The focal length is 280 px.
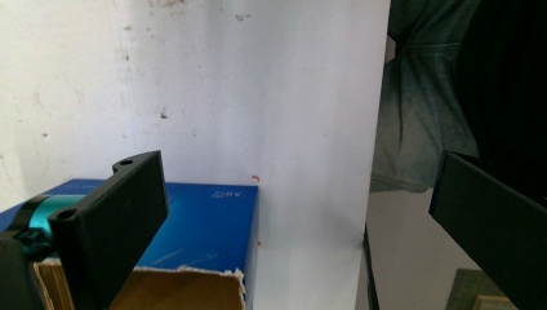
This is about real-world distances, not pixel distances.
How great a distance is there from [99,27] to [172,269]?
274 mm

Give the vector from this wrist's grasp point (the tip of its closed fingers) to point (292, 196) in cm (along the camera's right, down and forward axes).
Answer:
(1.4, 4.6, 24.4)

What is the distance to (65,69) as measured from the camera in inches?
12.51

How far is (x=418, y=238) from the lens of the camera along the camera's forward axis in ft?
4.038

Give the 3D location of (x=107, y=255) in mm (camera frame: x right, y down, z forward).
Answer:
(-40, 24, 67)

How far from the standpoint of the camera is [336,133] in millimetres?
335

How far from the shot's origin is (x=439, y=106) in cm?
39.8

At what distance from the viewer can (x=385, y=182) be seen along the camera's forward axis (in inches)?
17.47

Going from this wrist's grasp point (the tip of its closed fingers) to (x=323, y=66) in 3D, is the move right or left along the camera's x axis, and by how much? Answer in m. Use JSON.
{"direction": "right", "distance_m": 0.046}

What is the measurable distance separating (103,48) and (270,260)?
330 mm

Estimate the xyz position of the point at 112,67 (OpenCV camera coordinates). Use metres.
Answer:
(-0.183, -0.100, 0.317)

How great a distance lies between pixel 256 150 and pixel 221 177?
2.22 inches

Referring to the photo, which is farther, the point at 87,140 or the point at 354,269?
the point at 354,269

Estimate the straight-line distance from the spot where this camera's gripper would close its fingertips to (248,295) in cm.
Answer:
16.4

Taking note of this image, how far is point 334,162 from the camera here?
34.4 cm

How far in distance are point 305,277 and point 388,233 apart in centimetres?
96.7

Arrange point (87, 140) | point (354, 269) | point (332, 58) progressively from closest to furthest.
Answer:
point (332, 58), point (87, 140), point (354, 269)

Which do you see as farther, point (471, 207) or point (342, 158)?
point (342, 158)

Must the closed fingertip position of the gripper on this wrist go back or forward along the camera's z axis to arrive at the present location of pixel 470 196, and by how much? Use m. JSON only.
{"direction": "back", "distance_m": 0.030}

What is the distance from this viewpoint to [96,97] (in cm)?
32.6

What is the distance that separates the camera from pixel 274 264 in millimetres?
385

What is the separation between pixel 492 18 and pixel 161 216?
1.375ft

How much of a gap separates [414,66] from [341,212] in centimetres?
24.5

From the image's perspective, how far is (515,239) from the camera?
6.9 cm

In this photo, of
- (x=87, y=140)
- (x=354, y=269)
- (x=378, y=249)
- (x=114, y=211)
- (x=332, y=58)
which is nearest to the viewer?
(x=114, y=211)

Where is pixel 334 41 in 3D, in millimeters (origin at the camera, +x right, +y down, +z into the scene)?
(67, -125, 308)

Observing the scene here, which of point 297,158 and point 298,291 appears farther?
point 298,291
